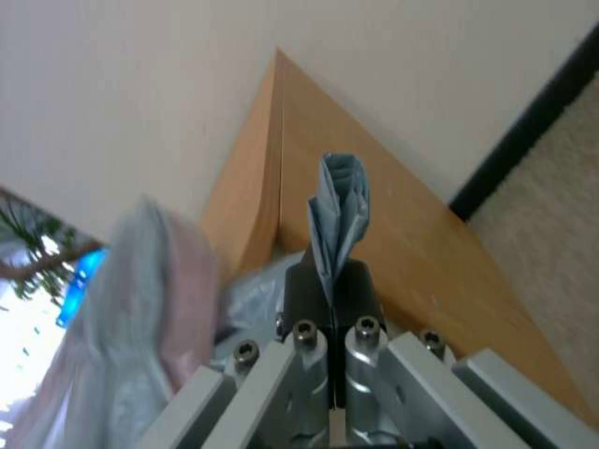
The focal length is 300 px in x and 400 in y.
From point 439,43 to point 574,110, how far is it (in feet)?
0.806

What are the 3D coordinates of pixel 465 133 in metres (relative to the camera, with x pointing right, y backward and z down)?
(0.300, -0.549, -0.127)

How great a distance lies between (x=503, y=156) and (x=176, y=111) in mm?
590

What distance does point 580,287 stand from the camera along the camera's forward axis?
0.409 metres

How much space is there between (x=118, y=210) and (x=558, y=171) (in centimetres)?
76.9

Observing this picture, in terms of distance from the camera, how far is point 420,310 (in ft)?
0.713

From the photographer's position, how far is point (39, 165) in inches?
20.85

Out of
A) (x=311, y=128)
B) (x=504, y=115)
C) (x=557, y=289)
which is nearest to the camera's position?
(x=311, y=128)

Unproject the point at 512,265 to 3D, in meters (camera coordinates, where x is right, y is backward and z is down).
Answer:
(0.351, -0.497, 0.048)

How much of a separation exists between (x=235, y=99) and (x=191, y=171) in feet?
0.429

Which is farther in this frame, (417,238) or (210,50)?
(210,50)

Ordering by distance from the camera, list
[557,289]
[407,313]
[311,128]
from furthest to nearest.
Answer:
[557,289] > [311,128] > [407,313]

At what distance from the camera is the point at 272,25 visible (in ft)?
1.509

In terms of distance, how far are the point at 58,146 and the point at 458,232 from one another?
680 millimetres

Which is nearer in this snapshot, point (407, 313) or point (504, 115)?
point (407, 313)

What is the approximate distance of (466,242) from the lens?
0.481 m

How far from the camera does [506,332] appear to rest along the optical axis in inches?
12.74

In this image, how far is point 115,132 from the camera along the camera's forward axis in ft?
1.682

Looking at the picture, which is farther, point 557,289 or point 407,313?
point 557,289

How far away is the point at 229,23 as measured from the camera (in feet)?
1.498

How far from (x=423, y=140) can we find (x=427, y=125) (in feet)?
0.068

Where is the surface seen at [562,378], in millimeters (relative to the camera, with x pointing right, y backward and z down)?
(318, -364, 137)

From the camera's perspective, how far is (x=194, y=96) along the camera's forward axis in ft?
1.628
